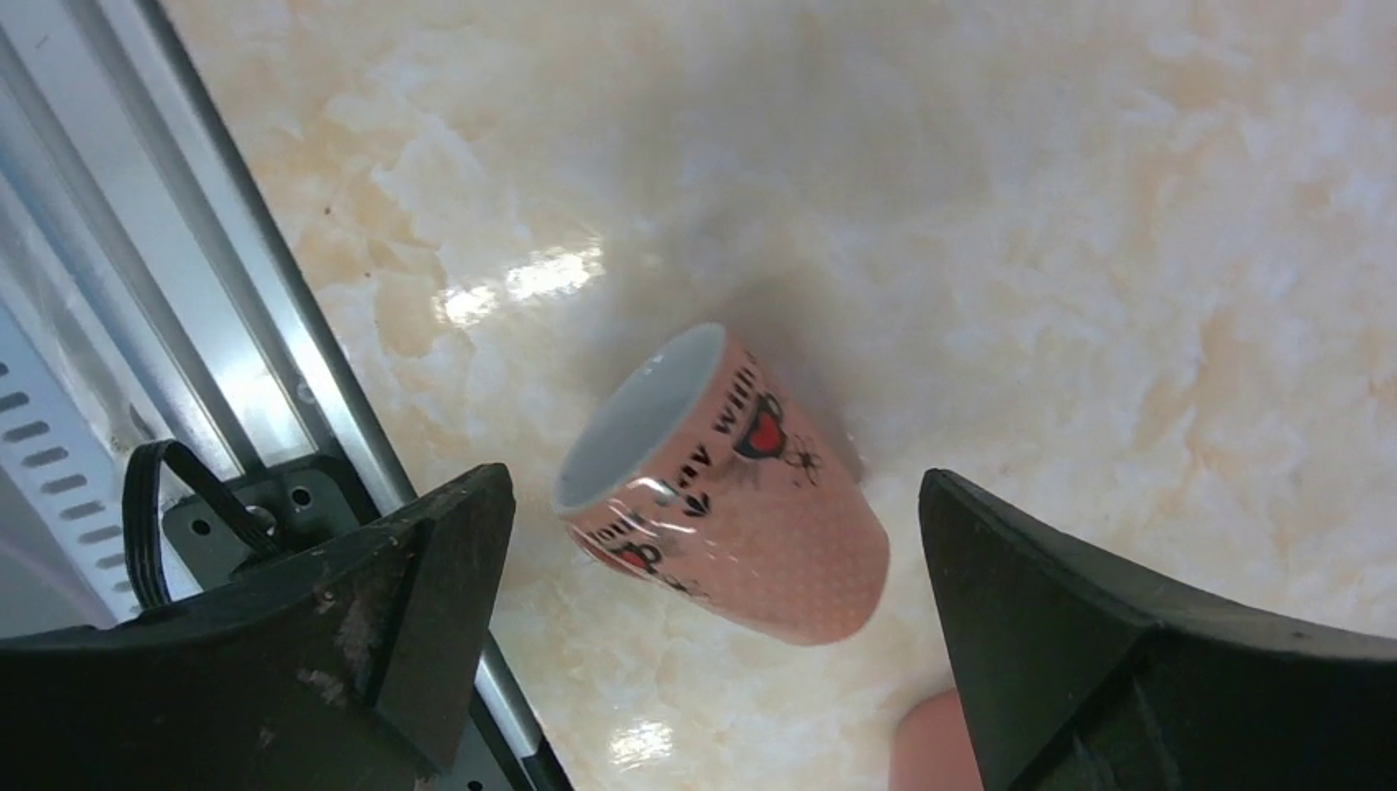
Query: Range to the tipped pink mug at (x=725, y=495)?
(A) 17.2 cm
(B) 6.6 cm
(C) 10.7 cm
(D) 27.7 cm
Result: A
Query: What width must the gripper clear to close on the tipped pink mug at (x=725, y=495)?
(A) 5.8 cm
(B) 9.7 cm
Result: A
